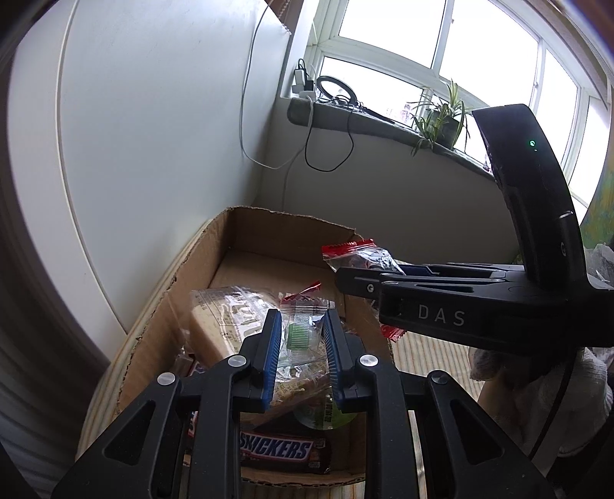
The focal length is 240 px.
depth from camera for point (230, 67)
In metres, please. 0.251
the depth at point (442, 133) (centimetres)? 56.6
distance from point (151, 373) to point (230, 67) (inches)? 14.8
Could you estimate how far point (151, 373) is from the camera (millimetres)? 127
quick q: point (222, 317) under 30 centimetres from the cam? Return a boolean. True
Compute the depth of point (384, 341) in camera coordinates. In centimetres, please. 16.8
